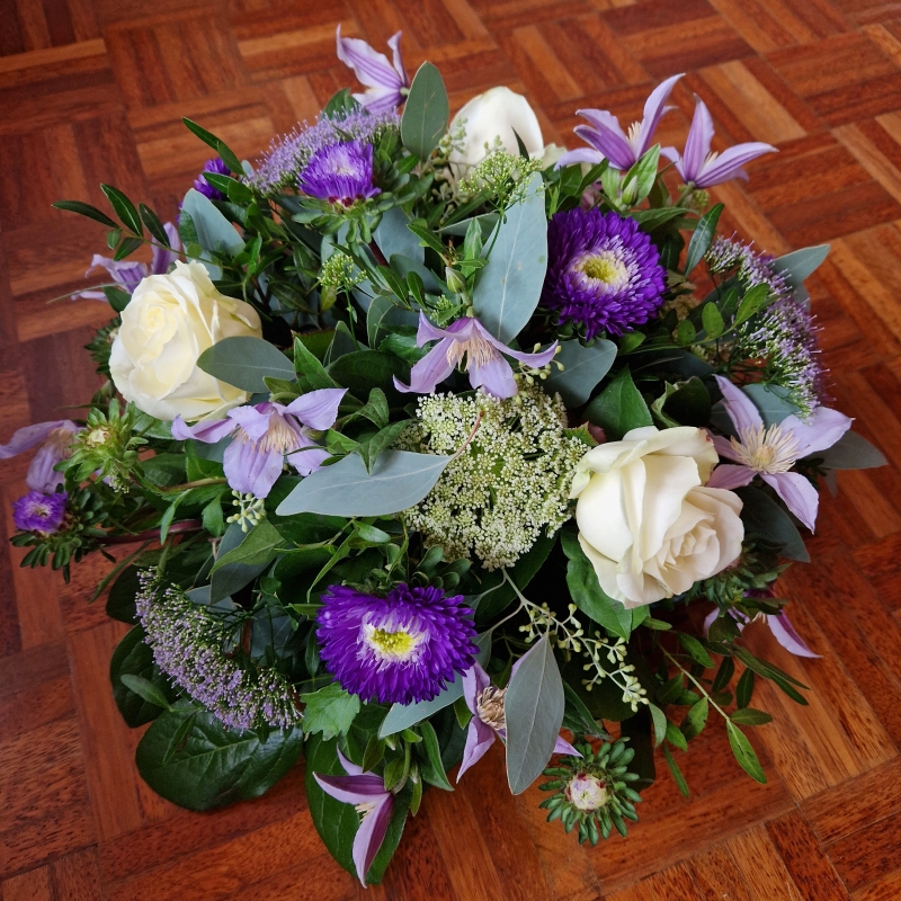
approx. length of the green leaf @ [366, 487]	72mm
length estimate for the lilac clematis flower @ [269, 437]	67mm
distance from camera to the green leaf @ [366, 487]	528mm
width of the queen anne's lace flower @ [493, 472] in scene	74mm
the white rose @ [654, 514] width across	69mm
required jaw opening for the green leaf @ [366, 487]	25mm
